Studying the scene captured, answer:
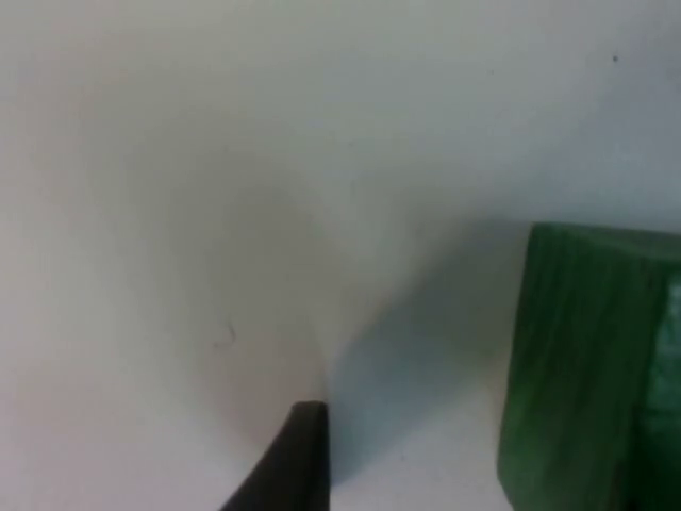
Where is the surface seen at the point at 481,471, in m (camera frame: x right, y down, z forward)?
(0.026, 0.039, 0.124)

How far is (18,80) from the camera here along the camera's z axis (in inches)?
4.55

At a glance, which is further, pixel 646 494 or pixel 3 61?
pixel 3 61

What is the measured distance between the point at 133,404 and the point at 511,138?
85 millimetres

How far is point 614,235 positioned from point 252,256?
61 mm

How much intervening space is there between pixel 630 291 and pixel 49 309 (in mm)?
98

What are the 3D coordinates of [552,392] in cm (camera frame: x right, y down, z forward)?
(3.2, 1.9, 10.0)

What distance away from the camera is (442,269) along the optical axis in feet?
0.391

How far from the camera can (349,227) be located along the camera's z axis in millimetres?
118

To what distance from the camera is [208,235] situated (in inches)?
4.68

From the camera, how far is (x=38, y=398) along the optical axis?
124mm

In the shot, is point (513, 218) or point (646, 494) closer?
point (646, 494)

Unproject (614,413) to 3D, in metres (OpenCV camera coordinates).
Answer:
(0.033, 0.018, 0.081)

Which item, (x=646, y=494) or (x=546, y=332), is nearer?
(x=646, y=494)

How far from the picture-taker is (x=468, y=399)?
0.402 feet

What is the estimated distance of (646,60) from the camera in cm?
11.4

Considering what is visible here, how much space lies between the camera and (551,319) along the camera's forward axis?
103mm

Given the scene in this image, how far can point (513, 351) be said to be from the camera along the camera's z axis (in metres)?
0.119

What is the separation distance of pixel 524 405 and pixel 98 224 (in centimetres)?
8.2

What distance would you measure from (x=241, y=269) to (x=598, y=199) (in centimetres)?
6.6

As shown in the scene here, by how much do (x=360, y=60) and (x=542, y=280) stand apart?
49 mm
